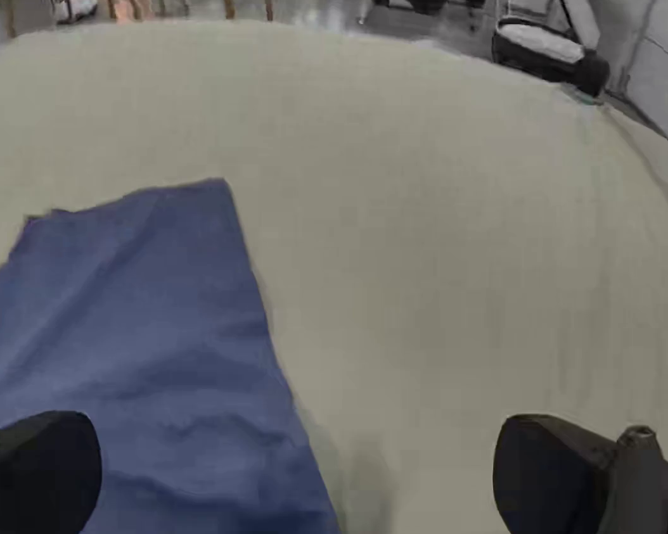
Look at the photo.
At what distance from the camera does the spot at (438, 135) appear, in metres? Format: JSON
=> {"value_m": 0.342}
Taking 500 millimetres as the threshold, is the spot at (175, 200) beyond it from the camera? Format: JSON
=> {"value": false}
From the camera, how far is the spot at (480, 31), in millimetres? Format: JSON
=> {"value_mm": 2500}
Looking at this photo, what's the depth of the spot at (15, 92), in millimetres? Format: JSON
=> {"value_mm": 384}
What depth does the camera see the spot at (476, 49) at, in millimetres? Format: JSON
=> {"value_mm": 2104}
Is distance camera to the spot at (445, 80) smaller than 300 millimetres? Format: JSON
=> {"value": false}
